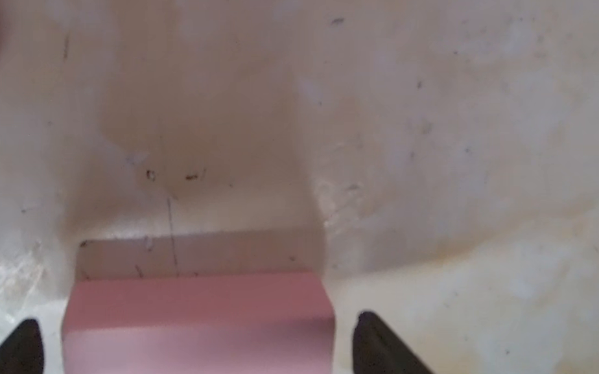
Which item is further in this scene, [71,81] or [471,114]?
[471,114]

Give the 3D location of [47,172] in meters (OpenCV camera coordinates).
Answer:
(-0.056, -0.002, 0.089)

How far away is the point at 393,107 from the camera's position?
0.107 m

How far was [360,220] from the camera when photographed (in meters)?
0.117

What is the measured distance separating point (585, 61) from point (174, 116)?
0.310 feet

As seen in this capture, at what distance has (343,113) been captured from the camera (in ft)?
0.341

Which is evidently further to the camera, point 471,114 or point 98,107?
point 471,114

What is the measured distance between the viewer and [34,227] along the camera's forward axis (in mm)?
93

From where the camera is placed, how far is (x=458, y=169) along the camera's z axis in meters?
0.118

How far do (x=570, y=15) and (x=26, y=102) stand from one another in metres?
0.121

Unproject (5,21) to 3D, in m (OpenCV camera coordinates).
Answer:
(-0.059, -0.030, 0.074)

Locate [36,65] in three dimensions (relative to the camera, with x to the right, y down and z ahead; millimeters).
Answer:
(-54, -23, 79)

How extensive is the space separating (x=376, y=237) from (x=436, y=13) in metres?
0.051

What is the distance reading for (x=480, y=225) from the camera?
0.126 metres

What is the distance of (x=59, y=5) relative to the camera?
76mm

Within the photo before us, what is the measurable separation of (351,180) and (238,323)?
0.040 m

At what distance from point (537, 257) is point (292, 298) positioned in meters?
0.067

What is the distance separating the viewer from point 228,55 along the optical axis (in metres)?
0.091

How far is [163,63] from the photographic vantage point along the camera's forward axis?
0.087 meters
